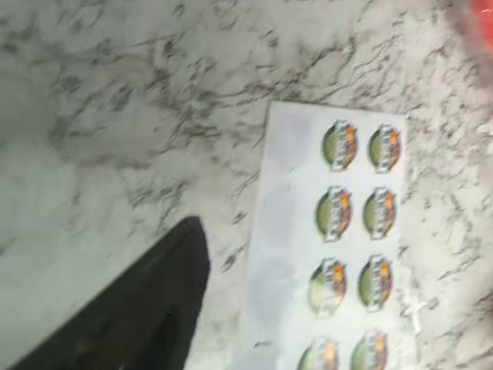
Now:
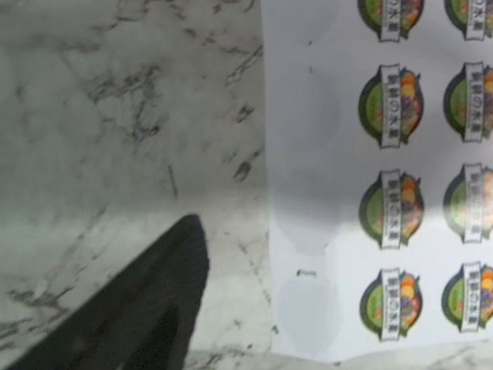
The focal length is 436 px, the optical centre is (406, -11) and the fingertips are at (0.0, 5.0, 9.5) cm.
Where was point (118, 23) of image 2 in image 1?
[167, 149]
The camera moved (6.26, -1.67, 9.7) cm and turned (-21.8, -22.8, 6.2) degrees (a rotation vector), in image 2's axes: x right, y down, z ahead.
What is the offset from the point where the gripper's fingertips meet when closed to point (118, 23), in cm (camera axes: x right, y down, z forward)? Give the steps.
In image 1: (167, 149)
Lens distortion: small
Without the rotation = (167, 149) rotated by (21.8, 22.8, -6.2) degrees = (377, -21)
Disparity in x = 377 - 118 = 259 px
Pixels from centre = 377 - 406 = -29 px
Depth = (focal length * move right - pixels from centre * move ahead) / disparity = (436 * 6.26 - (-29) * 9.7) / 259 = (2729.36 - (-281.3)) / 259 = 3010.66 / 259 = 11.6 cm
Right of the camera = (x - centre x) * depth / focal length = (118 - 406) * 11.6 / 436 = -7.7 cm
Down from the camera = (y - centre y) * depth / focal length = (23 - (-11)) * 11.6 / 436 = 0.9 cm
From the fingertips = (right, down, depth) - fingertips = (-7.7, 0.9, 11.6) - (0.0, 5.0, 9.5) = (-7.7, -4.1, 2.1) cm
Would the fingertips close on that exact spot? no
